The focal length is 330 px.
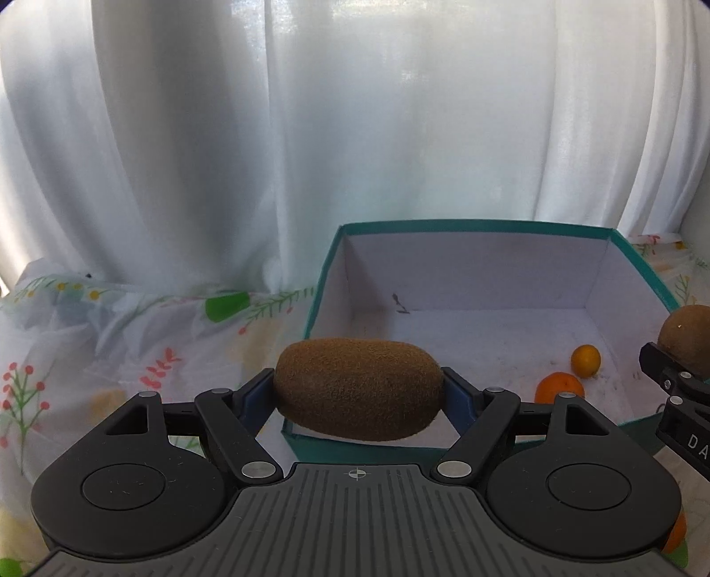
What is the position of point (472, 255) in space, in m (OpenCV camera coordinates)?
(0.109, -0.035, 0.303)

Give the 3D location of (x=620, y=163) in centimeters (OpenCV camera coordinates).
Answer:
(36.0, -17.6, 32.2)

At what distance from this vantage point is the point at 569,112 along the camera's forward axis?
285 millimetres

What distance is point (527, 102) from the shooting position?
11.04 inches

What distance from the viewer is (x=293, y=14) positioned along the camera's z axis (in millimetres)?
195

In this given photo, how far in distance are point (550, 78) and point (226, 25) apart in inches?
13.00

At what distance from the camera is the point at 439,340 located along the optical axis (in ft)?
1.043

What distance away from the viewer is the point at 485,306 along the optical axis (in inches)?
13.40

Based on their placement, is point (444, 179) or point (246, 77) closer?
point (246, 77)

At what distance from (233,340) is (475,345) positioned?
0.828ft

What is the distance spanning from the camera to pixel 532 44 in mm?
235

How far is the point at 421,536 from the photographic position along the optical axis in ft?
0.140

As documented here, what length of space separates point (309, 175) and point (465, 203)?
0.182m

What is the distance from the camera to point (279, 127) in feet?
0.850

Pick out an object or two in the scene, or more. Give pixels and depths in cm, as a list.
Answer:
- curtain [266,133]: 27.6 cm
- box [466,275]: 31.9 cm
- flowered cloth [89,346]: 28.7 cm

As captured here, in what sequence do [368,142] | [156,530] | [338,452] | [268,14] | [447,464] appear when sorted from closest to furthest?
[156,530] < [447,464] < [338,452] < [268,14] < [368,142]

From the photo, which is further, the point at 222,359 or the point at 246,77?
the point at 222,359

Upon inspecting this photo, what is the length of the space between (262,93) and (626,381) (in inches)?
17.24
